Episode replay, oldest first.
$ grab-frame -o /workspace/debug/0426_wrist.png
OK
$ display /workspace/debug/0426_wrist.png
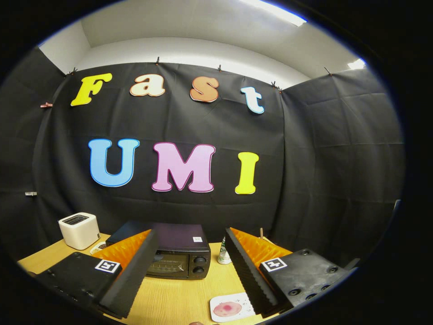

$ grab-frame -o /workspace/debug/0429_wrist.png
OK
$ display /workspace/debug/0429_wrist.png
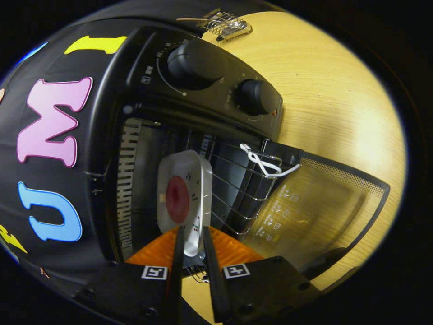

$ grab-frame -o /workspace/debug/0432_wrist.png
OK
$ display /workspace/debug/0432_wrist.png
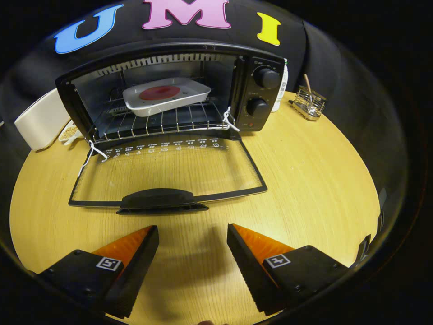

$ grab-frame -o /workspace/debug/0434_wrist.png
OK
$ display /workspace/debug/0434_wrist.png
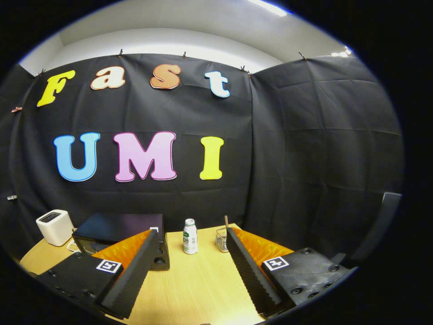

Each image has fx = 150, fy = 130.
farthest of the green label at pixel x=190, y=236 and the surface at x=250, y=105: the surface at x=250, y=105
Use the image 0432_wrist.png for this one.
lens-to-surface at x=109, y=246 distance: 75 mm
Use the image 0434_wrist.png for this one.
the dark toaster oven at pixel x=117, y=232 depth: 353 mm
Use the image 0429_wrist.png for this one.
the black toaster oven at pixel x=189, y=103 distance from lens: 81 mm
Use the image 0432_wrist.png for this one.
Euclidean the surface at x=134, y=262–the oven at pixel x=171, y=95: 267 mm
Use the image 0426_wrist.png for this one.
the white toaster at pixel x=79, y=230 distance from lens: 356 mm
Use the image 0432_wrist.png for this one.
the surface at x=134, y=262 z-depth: 63 mm
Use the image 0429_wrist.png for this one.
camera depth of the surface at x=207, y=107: 89 mm
